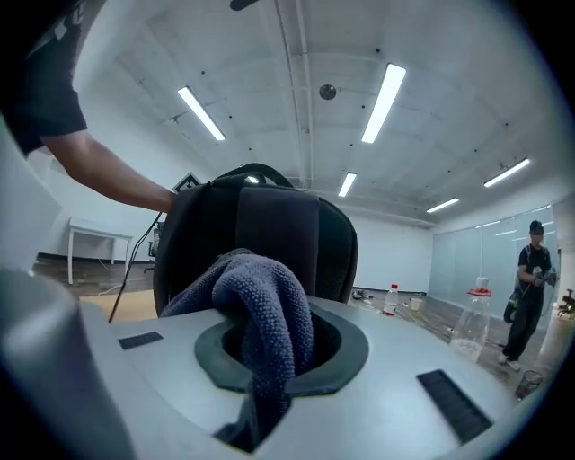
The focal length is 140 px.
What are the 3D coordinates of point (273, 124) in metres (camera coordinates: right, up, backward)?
(-0.247, 2.217, -2.499)

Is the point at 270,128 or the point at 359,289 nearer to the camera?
the point at 270,128

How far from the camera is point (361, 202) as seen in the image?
4.41m

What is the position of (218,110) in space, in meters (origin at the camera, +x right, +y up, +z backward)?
(-1.353, 2.409, -2.095)

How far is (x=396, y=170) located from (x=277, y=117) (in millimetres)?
3508

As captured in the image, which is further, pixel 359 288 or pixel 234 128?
pixel 359 288

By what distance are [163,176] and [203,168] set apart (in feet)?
4.35

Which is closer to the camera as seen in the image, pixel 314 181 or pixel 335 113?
pixel 335 113

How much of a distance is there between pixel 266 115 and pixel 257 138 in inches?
28.64

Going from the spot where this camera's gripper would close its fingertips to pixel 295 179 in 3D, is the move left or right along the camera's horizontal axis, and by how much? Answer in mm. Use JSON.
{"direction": "right", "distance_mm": 355}

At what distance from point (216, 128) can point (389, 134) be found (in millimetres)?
3476

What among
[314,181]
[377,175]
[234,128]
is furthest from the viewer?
[314,181]

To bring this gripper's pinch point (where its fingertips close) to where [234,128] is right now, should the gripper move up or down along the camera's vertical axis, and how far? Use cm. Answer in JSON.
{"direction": "up", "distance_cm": 233.8}

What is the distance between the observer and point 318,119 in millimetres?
2294

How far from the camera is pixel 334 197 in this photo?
464.0 centimetres

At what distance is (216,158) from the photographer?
143.03 inches

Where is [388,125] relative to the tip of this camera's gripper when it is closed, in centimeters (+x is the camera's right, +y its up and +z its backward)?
(209.0, 212.3, -184.8)

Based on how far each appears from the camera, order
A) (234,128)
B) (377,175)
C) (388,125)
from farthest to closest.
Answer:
(377,175), (234,128), (388,125)

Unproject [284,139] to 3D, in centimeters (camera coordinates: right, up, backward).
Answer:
(-1.8, 210.4, -291.2)

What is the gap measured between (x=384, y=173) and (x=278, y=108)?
3451 millimetres

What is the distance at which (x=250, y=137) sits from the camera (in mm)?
2880

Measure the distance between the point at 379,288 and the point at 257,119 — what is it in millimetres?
6085

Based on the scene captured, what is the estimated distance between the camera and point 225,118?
231.5 cm

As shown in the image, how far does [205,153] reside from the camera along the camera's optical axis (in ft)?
11.03

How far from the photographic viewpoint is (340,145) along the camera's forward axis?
9.527ft

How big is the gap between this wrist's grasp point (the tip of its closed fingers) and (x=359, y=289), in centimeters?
513.9

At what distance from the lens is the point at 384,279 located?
399.6 cm
